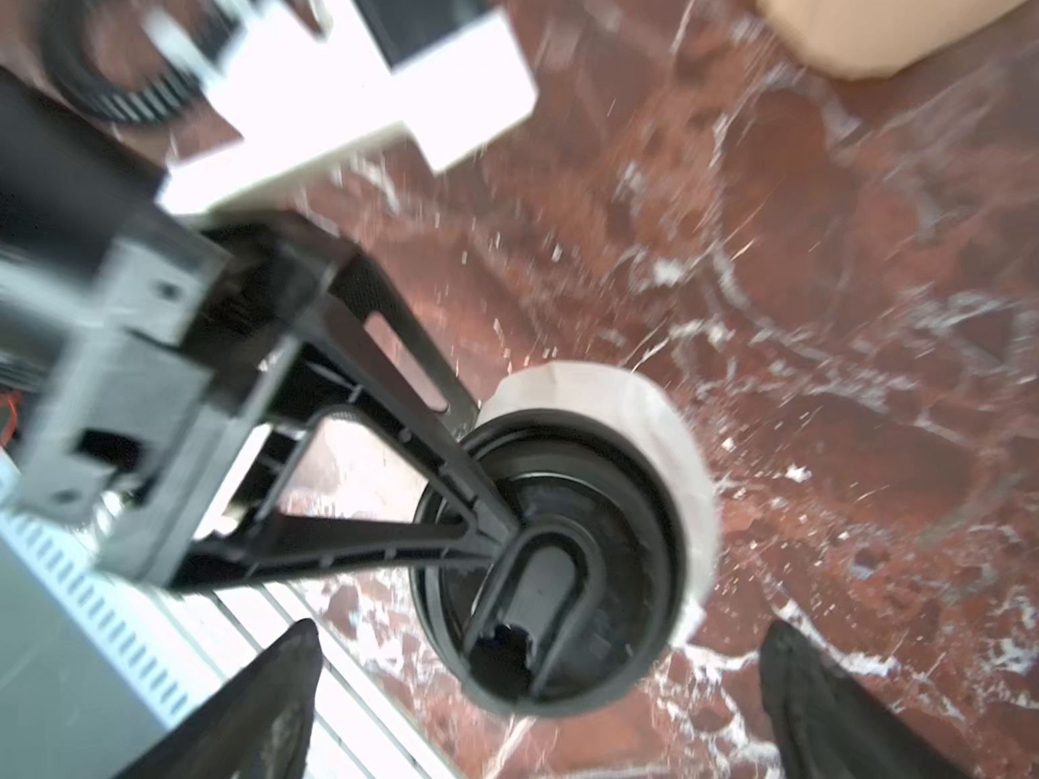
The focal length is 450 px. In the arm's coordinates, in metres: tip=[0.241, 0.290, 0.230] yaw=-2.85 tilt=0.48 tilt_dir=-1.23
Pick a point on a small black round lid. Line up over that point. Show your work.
Small black round lid: at (549, 627)
Going straight down, the gripper lands at: (543, 573)
Gap right in the picture: about 0.002 m
Gap up in the picture: about -0.014 m
Picture right, in the arm's axes = (cos(yaw), sin(yaw)) = (cos(-2.85), sin(-2.85)) = (-0.958, -0.287)
Picture up, in the arm's axes = (-sin(yaw), cos(yaw)) = (0.287, -0.958)
Move = gap right * picture right + gap up * picture up = 0.002 * (-0.958, -0.287) + (-0.014) * (0.287, -0.958) = (-0.006, 0.013) m
Goal = tip + move = (0.241, 0.290) + (-0.006, 0.013) = (0.235, 0.303) m
Length of the move = sqrt((-0.006)^2 + 0.013^2) = 0.014 m
Lined up before the move (within 0.02 m)? 0.014 < 0.02, so yes
